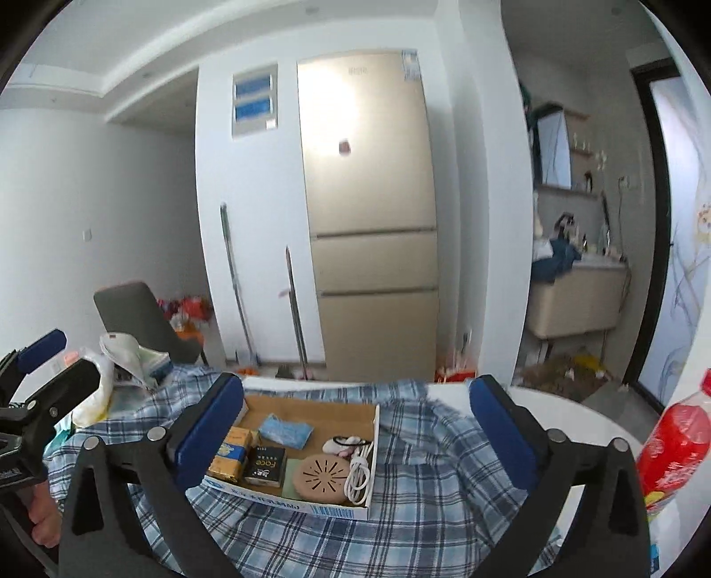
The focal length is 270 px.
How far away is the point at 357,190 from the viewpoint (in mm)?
1014

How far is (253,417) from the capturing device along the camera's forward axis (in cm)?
41.9

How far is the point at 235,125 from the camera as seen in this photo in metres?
1.398

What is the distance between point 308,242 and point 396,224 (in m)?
0.723

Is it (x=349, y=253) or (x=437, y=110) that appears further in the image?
(x=437, y=110)

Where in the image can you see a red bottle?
[671, 449]

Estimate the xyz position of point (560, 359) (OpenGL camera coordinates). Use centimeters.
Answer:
(154.5, -47.1, -158.4)

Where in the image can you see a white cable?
[359, 474]

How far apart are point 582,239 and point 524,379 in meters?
1.052

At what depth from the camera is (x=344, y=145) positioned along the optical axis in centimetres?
95.9

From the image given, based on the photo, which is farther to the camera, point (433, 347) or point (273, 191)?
point (273, 191)

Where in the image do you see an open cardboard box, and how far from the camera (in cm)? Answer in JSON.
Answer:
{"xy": [307, 407], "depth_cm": 41.3}

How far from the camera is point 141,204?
7.187 ft

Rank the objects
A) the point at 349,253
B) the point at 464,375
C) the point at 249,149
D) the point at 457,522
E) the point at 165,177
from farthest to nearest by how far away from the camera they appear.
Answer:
the point at 165,177, the point at 249,149, the point at 464,375, the point at 349,253, the point at 457,522

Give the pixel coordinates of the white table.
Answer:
(578, 414)

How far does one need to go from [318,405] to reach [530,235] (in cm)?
117.9

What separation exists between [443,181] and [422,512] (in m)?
1.570

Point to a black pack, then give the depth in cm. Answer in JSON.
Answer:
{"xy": [265, 465], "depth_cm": 30.1}

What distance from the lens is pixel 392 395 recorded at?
47.4cm

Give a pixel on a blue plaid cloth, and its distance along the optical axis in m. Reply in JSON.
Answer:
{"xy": [427, 463], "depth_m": 0.316}

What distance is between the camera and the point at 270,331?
183.1cm

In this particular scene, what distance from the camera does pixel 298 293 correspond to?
171.7cm

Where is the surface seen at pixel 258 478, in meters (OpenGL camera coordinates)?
(-0.122, -0.232, -0.278)
